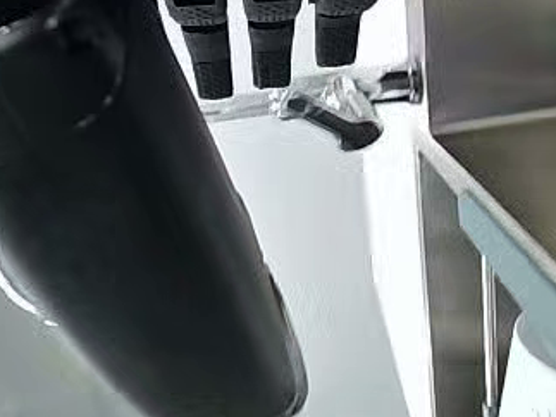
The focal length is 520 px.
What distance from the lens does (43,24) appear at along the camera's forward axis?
4.5 cm

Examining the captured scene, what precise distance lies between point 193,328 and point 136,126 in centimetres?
3.0

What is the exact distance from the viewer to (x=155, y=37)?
0.054 meters

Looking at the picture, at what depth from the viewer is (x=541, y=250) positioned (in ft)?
0.913

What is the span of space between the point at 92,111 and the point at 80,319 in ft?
0.095

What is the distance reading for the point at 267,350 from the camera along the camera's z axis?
0.082m

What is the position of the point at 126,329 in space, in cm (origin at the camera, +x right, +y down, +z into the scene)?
(-2.0, 1.6, 6.7)

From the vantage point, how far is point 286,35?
16.7 centimetres

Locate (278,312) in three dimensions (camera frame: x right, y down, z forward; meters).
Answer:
(0.000, 0.016, 0.085)

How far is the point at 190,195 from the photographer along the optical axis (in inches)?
2.37

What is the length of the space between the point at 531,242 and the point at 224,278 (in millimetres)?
257

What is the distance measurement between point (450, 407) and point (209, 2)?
0.639m

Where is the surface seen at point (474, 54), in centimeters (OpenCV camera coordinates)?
(15.6, -12.5, 42.5)

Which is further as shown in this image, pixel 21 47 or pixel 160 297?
pixel 160 297

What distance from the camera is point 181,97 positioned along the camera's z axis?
58 millimetres

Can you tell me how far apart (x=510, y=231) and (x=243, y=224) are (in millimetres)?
263

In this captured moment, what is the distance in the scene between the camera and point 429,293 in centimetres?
60.4

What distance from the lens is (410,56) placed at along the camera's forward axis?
46.7 cm

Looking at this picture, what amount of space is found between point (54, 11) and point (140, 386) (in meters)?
0.053
